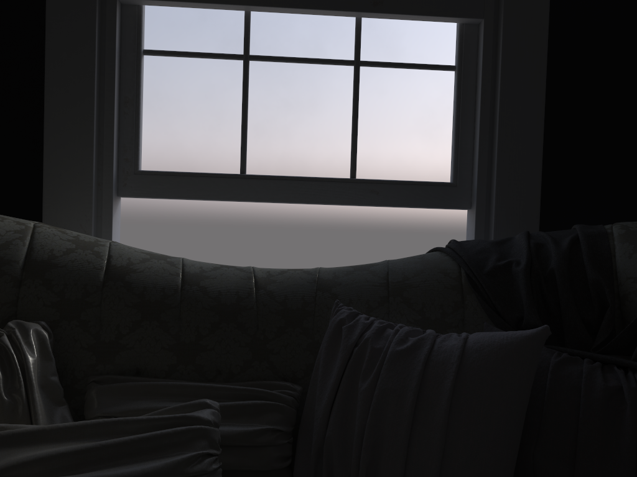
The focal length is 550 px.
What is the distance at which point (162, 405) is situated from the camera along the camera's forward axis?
1.31 metres

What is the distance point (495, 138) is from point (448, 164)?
0.20 m

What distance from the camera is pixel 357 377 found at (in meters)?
1.28

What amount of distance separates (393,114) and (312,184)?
424 millimetres

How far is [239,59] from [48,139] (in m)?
0.76

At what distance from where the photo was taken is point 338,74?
214cm

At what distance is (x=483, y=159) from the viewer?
211 cm

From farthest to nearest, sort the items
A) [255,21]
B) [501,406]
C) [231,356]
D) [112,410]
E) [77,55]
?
1. [255,21]
2. [77,55]
3. [231,356]
4. [112,410]
5. [501,406]

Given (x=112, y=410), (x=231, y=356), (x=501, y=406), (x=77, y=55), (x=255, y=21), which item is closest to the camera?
(x=501, y=406)

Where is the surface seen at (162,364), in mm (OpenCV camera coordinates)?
(-410, 302, 1447)

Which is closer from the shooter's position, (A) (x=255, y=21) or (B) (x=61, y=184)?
(B) (x=61, y=184)

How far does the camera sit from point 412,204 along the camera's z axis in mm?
2150

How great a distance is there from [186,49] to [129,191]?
22.9 inches

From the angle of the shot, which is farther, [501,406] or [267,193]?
[267,193]

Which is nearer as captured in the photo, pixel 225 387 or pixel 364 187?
pixel 225 387

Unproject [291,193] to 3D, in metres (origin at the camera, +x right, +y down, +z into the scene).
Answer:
(-0.10, -0.22, 2.12)

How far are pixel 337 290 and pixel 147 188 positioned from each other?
93 cm

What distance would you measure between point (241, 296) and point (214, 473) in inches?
21.0

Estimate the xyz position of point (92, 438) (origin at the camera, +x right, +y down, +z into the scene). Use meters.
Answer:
(-0.45, 0.38, 1.10)

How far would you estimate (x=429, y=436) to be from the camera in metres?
1.13

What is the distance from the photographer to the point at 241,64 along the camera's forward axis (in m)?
2.12

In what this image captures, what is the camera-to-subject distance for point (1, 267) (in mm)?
1427

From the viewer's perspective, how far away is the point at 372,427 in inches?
46.3
